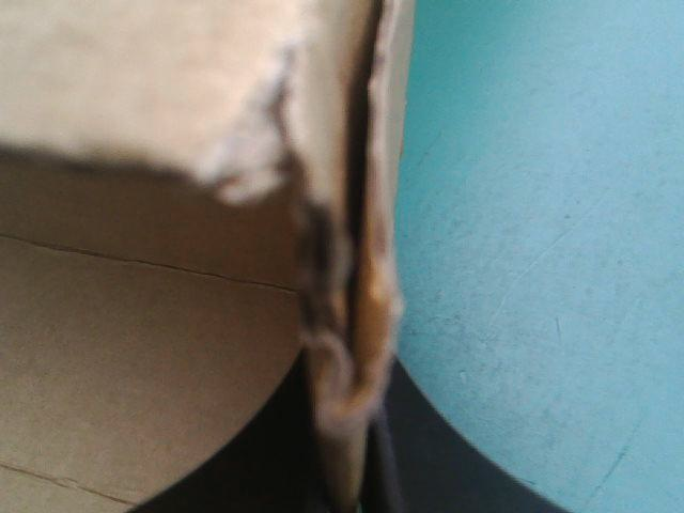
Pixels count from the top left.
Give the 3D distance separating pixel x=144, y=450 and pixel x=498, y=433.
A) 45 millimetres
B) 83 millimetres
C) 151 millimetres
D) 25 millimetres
C
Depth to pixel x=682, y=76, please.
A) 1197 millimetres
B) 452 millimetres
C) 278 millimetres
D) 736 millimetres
C
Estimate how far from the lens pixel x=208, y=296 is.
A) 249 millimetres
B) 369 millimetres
A
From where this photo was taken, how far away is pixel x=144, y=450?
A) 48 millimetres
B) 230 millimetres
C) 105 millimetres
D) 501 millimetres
B
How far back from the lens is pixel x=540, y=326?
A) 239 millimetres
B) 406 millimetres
A
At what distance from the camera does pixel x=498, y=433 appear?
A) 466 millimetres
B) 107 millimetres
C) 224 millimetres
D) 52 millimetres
C
